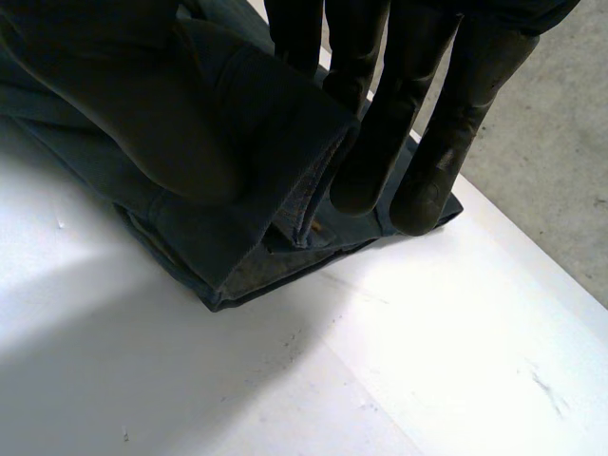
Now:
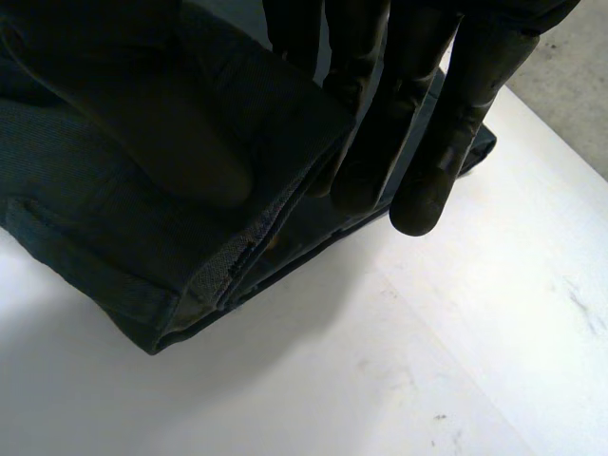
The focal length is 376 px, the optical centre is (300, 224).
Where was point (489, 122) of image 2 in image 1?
hidden
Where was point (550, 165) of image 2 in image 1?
[494, 237]
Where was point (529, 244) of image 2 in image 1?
[490, 325]
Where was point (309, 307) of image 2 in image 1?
[290, 441]
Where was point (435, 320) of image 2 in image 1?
[419, 431]
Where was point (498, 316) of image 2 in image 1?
[476, 414]
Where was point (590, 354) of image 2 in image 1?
[562, 443]
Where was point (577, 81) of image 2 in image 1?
[505, 158]
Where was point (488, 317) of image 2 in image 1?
[467, 417]
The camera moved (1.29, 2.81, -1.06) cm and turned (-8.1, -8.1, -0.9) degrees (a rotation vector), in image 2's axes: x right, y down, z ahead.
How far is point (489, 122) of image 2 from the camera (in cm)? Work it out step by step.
In image 1: hidden, so can't triangulate
Depth ≈ 43.9 cm
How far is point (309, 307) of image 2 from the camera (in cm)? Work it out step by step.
In image 1: (290, 441)
Lens distortion: small
With the camera's turn undone = (290, 441) rotated by (8.1, 8.1, 0.9) degrees = (340, 376)
Shift in y = 376 - 307 = 69 px
Pixels from centre = 376 - 224 = 152 px
Depth = (focal length × move down - pixels from centre × move ahead) / shift = (376 × 2.81 - 152 × (-1.06)) / 69 = (1056.56 - (-161.12)) / 69 = 1217.68 / 69 = 17.6 cm
